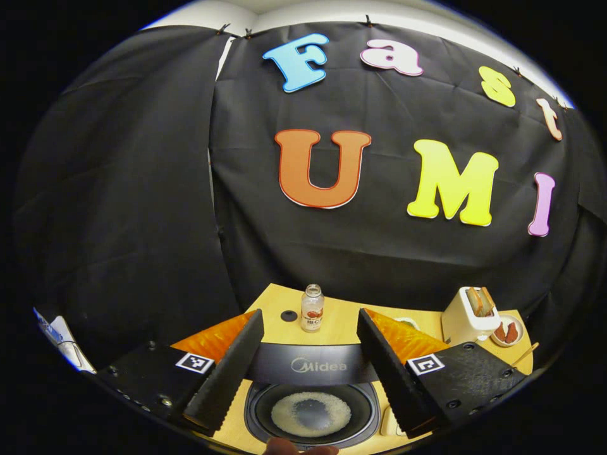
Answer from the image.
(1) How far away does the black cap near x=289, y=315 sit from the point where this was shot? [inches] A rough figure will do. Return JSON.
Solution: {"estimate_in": 22}
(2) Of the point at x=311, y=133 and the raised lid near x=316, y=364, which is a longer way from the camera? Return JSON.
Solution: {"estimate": "point at x=311, y=133"}
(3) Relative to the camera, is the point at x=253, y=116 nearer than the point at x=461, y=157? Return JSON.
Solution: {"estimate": false}
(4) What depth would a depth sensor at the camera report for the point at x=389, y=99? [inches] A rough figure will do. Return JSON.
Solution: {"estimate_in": 19}
